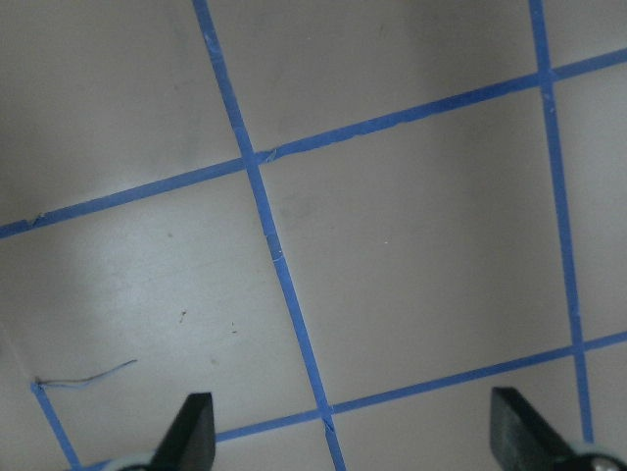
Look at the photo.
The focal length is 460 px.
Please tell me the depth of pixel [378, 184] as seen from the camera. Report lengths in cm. about 37.2 centimetres
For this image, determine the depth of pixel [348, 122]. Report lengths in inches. about 14.1 inches
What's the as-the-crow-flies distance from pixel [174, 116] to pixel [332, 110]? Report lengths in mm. about 123 millimetres
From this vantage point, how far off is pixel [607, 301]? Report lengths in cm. about 40.3 centimetres
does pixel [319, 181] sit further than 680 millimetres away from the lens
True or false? false
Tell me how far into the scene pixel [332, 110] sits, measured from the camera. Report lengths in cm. about 35.5 centimetres
